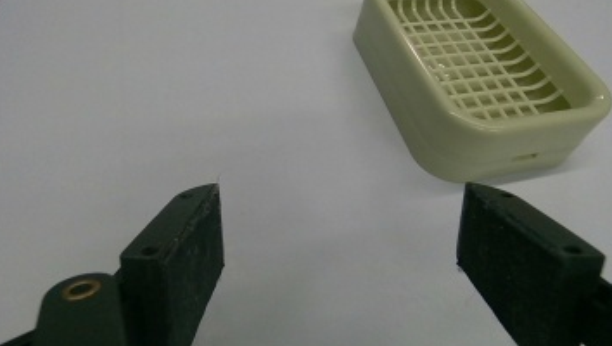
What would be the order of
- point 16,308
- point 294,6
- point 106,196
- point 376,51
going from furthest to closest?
point 294,6 > point 376,51 > point 106,196 > point 16,308

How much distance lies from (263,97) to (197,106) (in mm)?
32

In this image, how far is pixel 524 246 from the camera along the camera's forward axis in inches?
2.93

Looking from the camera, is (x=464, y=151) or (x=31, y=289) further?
(x=464, y=151)

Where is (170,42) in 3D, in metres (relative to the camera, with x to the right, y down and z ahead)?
(-0.075, -0.072, 0.209)

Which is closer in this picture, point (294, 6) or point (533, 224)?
point (533, 224)

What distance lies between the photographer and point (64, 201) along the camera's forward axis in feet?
0.481

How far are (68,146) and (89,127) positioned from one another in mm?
13

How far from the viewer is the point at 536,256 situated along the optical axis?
2.79 inches

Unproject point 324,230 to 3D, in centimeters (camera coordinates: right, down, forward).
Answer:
(0.7, 2.3, 15.0)

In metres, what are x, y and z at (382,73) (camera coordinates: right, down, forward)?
(0.039, -0.051, 0.196)

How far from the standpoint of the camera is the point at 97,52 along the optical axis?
0.199 metres

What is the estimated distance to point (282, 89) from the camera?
0.642 ft

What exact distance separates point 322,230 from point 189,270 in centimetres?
8.0

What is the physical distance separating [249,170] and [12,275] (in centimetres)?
9.3

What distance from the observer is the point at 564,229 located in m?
0.074

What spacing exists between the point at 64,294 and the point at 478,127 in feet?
0.473

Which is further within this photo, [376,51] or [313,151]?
[376,51]

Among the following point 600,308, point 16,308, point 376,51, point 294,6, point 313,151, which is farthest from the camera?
point 294,6

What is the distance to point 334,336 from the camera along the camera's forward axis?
0.414 feet

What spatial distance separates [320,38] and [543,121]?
0.127 meters

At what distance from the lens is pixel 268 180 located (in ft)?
0.529

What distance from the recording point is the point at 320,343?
0.125 m
